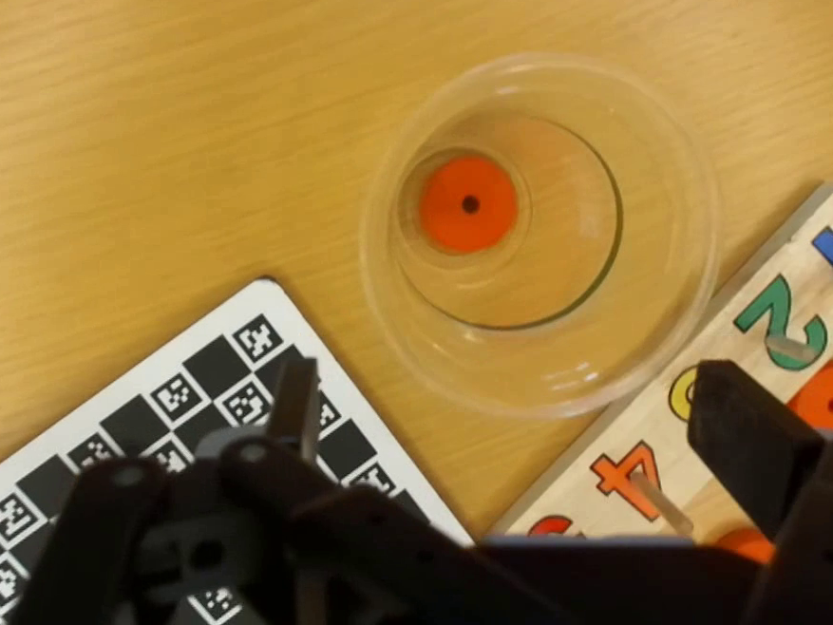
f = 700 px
<question>Is the breadth of the orange disc smaller than 10 centimetres?</question>
<answer>yes</answer>
<question>what depth is the wooden pegboard at
No need to be exact.</question>
<answer>roughly 29 centimetres</answer>
